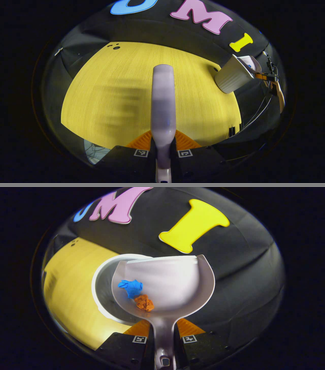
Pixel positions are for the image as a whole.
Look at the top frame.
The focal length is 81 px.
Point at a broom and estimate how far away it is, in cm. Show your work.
Pixel: (162, 101)
Edge pixels: (150, 123), (176, 123)
Size in pixels = 176 − 150 = 26 px
True size ≈ 3.6 cm
Distance from the camera = focal length × true size ÷ size in pixels = 81 × 3.6 ÷ 26 = 11.2 cm
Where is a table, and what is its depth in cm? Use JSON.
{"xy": [114, 89], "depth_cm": 29.5}
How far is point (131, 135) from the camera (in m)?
0.23
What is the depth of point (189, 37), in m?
0.44
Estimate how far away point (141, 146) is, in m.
0.08
